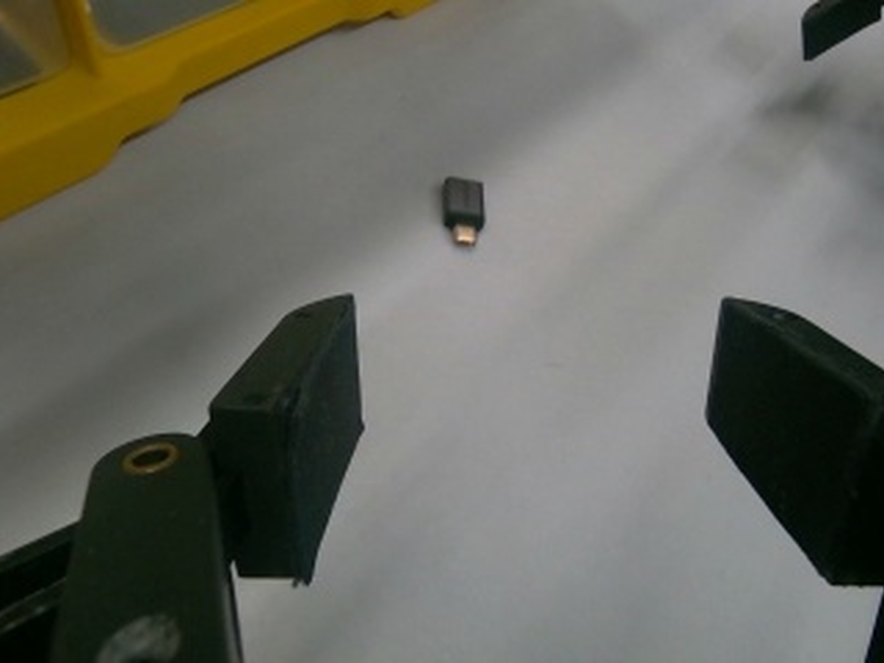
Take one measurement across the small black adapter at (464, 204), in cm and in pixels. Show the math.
Physical size: about 2.5 cm
Opposite edges: (464, 180), (464, 247)
Size in the image = 247 - 180 = 67 px
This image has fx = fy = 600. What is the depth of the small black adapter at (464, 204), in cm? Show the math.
Distance = focal length * physical size / size in the image = 600 * 2.5 / 67 = 22.4 cm
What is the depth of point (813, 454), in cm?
7.9
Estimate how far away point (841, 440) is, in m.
0.07
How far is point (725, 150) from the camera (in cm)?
29.1
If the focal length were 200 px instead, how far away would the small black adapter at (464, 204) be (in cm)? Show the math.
Distance = focal length * physical size / size in the image = 200 * 2.5 / 67 = 7.5 cm
